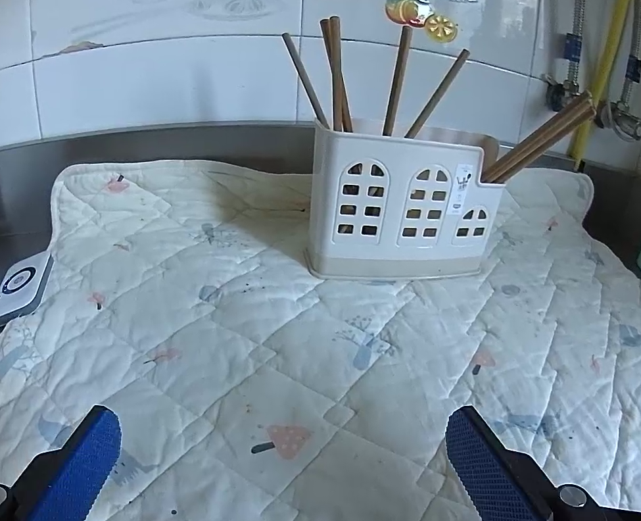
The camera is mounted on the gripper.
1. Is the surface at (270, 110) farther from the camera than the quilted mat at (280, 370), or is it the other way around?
the surface at (270, 110)
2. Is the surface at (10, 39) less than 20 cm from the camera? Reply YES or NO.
NO
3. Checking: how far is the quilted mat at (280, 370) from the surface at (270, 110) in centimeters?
32.4 cm
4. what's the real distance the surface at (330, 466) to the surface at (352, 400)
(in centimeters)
5.5 cm
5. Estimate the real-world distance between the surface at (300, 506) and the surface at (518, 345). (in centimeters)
24.1 cm
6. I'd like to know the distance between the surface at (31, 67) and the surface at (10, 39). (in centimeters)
5.4 cm
